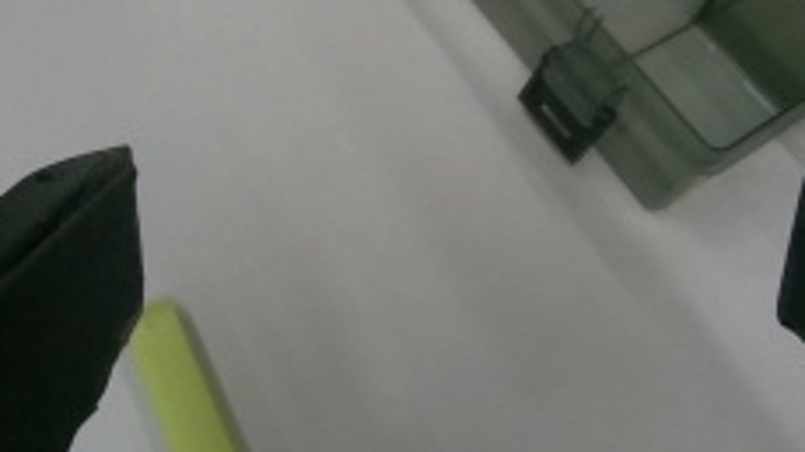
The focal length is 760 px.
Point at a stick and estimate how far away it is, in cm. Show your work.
Location: (194, 446)
Edges: (165, 451), (233, 423)
Apparent span = sqrt((233 - 165)**2 + (451 - 423)**2) = 74 px
Physical span ~ 1.6 cm
Depth = focal length * physical span / apparent span = 760 * 1.6 / 74 = 16.4 cm
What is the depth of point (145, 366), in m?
0.184
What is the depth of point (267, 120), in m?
0.227
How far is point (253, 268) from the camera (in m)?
0.205
